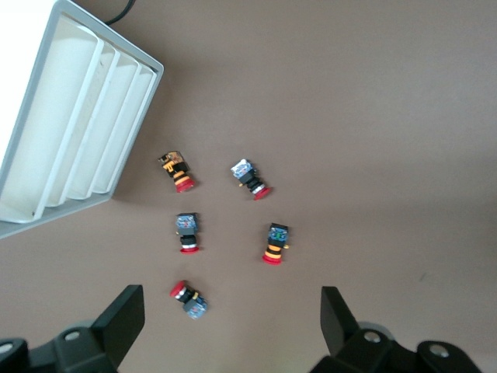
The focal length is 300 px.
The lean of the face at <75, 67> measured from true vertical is 6 degrees.
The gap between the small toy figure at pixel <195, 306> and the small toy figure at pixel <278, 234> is 160 mm.
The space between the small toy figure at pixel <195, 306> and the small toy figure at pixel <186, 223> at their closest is 66 mm.
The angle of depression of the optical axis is 81 degrees.
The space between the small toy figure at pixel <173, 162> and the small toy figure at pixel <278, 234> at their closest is 167 mm.
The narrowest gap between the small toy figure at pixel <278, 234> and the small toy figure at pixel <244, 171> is 54 mm.
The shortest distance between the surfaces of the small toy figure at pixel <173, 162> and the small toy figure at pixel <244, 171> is 79 mm.
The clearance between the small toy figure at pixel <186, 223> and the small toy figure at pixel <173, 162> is 45 mm.
